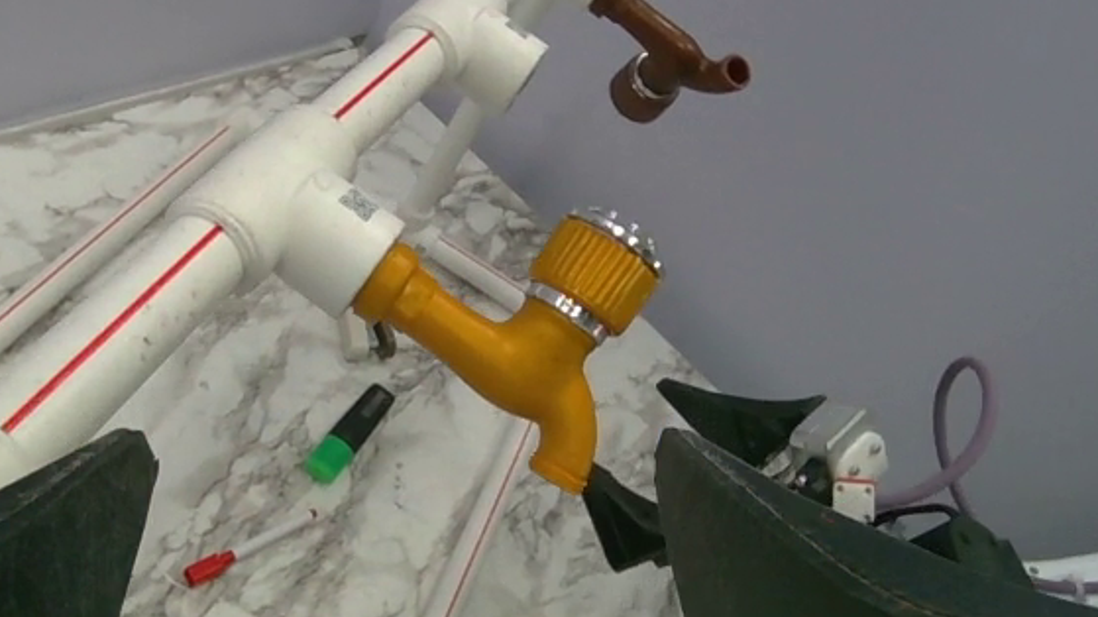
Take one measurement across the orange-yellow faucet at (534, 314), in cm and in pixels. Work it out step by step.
Physical size ≈ 6.9 cm
Endpoints: (471, 386), (619, 221)
Apparent size = √((619 − 471)² + (386 − 221)²) = 222 px
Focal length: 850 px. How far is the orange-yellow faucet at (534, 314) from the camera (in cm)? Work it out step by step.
Distance = focal length × physical size ÷ apparent size = 850 × 6.9 ÷ 222 = 26.4 cm
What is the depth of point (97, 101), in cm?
79.4
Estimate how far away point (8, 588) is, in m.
0.098
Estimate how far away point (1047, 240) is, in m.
0.690
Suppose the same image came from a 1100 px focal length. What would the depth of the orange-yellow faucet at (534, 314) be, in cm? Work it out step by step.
Distance = focal length × physical size ÷ apparent size = 1100 × 6.9 ÷ 222 = 34.2 cm
